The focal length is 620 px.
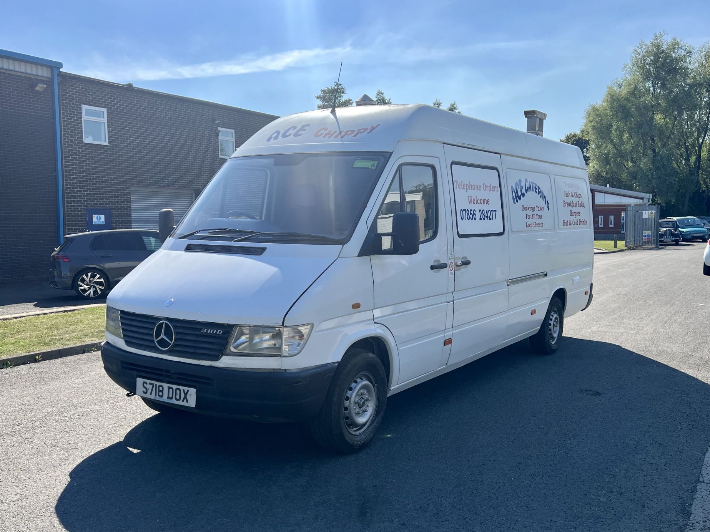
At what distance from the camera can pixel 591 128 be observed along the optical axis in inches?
2123

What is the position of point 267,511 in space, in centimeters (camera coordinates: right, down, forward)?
(-51, 144, 367)

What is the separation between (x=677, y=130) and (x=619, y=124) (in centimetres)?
472

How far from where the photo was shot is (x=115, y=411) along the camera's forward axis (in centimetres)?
550

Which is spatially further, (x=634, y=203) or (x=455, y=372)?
(x=634, y=203)

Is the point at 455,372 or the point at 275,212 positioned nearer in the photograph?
the point at 275,212

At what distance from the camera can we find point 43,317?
1011 cm

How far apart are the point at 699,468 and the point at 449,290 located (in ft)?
7.51

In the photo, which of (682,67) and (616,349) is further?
(682,67)

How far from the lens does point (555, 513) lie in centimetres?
370

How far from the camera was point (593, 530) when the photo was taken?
351 centimetres

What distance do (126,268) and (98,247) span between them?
2.44 feet

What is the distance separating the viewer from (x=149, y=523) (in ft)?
11.5

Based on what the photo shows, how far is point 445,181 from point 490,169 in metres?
1.08

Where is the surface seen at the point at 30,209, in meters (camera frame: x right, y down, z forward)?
(-9.40, -1.63, 18.11)

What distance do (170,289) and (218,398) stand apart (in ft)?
2.88

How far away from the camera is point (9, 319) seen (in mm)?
10089

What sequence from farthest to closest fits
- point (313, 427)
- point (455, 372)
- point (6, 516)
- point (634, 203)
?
1. point (634, 203)
2. point (455, 372)
3. point (313, 427)
4. point (6, 516)

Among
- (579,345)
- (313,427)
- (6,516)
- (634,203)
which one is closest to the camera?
(6,516)

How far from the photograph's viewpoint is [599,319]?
10589mm

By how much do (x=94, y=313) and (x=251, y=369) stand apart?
24.6ft

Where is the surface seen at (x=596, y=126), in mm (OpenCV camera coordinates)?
(20647, -11954, 53331)

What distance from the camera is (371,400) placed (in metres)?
4.70
